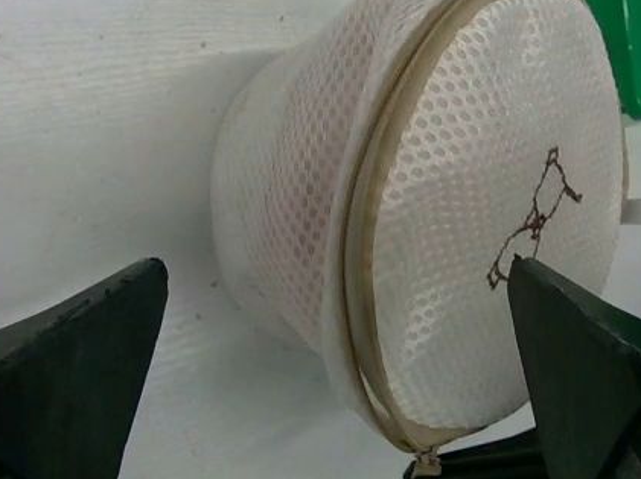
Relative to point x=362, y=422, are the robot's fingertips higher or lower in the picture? The robot's fingertips are higher in the picture.
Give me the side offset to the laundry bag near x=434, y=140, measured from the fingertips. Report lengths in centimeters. Probably 2.4 cm right.
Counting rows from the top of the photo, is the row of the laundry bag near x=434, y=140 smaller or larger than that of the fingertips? The row number is smaller for the laundry bag near x=434, y=140.
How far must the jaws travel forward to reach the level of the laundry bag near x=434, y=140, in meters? Around 0.036 m to go.
